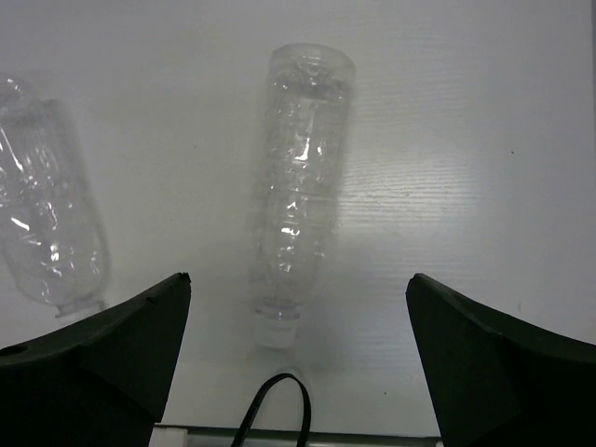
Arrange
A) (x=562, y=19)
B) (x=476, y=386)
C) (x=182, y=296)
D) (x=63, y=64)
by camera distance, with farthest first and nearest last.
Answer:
(x=63, y=64), (x=562, y=19), (x=182, y=296), (x=476, y=386)

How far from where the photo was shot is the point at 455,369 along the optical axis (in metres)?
0.10

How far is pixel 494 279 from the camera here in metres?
0.28

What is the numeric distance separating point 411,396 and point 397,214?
0.467 ft

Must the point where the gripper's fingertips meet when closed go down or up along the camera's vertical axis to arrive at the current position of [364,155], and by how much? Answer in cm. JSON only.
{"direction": "up", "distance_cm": 7.8}

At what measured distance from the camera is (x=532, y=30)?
0.27 m

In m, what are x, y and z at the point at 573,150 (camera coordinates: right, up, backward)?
(0.199, 0.058, -0.269)

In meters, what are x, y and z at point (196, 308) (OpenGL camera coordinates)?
(-0.091, -0.068, -0.307)

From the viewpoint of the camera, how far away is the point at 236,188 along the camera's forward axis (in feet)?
0.99

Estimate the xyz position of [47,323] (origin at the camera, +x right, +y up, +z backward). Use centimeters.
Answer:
(-23.0, -8.6, -32.5)

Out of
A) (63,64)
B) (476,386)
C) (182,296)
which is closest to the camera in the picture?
(476,386)

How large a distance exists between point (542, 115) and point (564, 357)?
0.876 ft

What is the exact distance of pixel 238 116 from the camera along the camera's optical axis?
0.30 m

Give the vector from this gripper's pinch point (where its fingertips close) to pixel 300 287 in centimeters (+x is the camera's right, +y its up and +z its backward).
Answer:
(-0.1, -2.6, -14.6)

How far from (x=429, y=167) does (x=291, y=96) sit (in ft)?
0.40

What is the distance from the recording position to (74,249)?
320 mm

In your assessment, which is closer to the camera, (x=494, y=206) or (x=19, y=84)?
(x=494, y=206)

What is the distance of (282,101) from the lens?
0.30 m

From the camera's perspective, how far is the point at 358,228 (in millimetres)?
289

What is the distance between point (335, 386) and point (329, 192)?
15.5 centimetres

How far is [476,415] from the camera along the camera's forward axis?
0.09m

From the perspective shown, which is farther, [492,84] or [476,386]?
[492,84]

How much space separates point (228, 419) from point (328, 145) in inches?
9.46

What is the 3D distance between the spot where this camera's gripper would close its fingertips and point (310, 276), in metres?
0.15

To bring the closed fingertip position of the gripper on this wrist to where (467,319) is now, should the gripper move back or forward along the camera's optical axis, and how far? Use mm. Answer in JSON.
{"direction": "back", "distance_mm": 53}

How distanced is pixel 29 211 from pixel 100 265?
0.08 m
